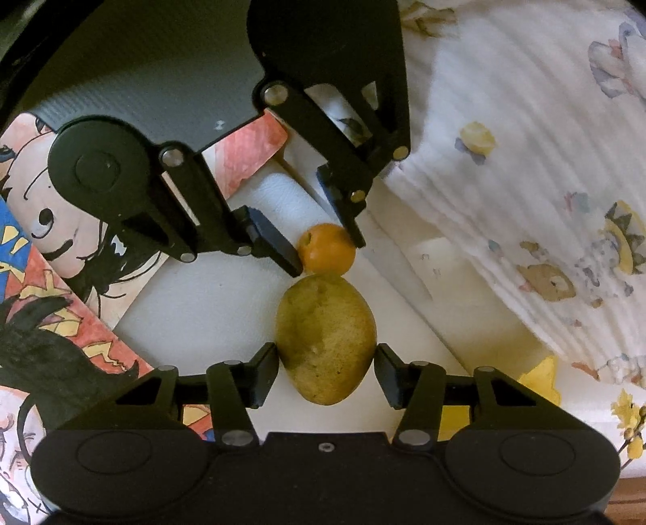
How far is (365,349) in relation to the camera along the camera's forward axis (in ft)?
0.41

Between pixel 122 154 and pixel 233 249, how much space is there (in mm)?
67

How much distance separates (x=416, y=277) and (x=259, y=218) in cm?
11.7

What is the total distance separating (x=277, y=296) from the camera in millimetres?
172

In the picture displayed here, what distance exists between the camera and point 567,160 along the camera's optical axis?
3.09 inches

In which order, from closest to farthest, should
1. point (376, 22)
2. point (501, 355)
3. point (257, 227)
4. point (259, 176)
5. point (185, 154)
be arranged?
1. point (376, 22)
2. point (185, 154)
3. point (257, 227)
4. point (259, 176)
5. point (501, 355)

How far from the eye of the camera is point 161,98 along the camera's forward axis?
0.06m

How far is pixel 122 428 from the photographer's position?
50 mm

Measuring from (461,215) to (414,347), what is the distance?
13.4 cm

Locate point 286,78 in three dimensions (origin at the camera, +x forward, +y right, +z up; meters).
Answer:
(0.072, -0.011, 0.057)

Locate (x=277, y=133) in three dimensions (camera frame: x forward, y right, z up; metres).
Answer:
(0.175, -0.031, 0.093)

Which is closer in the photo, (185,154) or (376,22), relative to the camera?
(376,22)

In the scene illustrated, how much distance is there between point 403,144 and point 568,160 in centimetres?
6.6

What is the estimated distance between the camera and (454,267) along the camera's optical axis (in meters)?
0.17

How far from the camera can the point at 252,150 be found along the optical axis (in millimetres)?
174

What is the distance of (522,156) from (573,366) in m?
0.15

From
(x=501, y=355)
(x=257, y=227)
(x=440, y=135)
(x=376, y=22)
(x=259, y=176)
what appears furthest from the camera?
(x=501, y=355)

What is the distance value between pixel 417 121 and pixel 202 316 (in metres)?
0.14

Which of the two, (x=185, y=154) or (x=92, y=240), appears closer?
(x=185, y=154)

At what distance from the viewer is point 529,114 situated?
79mm

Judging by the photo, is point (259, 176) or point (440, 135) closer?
point (440, 135)

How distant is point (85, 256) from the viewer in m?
0.12

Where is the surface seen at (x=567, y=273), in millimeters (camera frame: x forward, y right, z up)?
(102, 106, 2)
